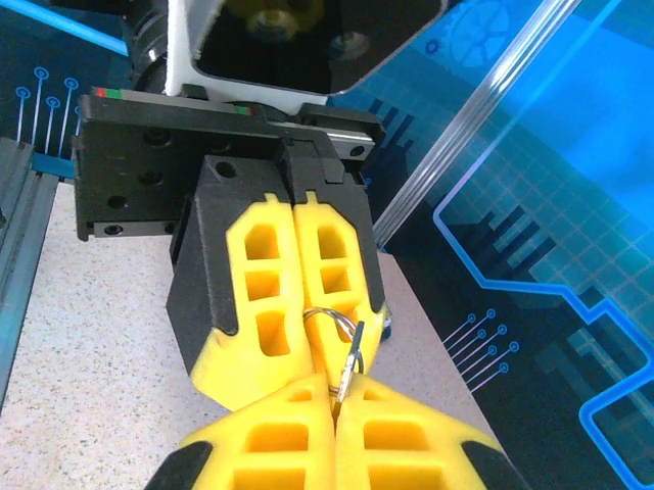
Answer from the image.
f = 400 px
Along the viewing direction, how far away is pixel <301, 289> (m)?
0.107 m.

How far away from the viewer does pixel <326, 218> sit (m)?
I'd say 0.117 m.

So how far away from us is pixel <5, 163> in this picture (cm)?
Pixel <5, 163> sits about 57.8 cm away.

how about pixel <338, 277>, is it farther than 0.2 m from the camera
No

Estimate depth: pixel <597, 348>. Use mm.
Around 600 mm.

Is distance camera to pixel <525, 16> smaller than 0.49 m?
No

